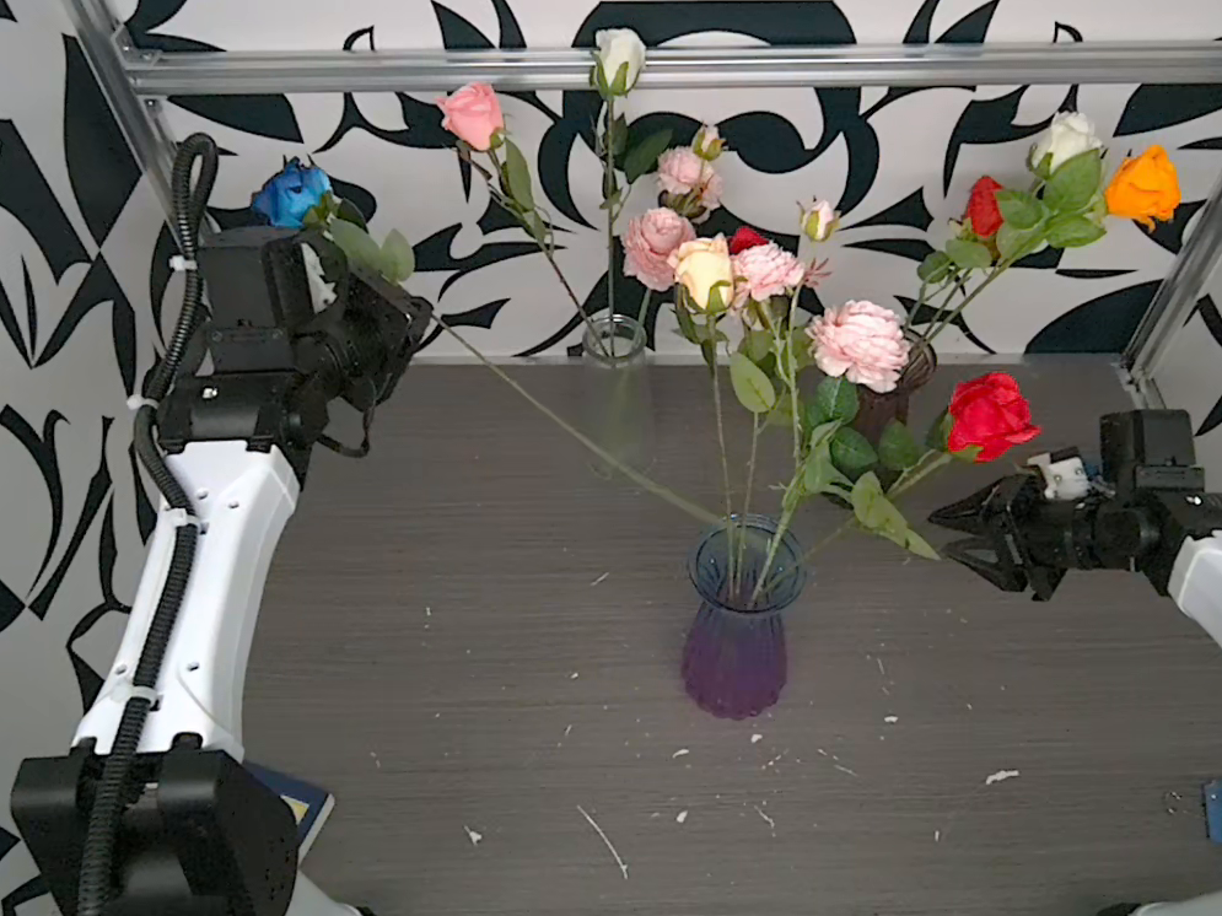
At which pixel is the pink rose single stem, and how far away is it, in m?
(507, 171), 0.886 m
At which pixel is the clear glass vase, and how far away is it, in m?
(618, 388), 1.047 m
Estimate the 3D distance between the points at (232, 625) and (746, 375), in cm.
43.5
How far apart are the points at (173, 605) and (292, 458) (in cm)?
11.9
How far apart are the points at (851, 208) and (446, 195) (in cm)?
48.5
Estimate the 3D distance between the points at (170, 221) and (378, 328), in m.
0.554
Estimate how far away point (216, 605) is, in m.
0.474
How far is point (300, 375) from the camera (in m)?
0.596
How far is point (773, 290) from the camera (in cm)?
72.1
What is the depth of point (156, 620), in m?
0.455
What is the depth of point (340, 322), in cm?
67.2
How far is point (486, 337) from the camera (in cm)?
125.3
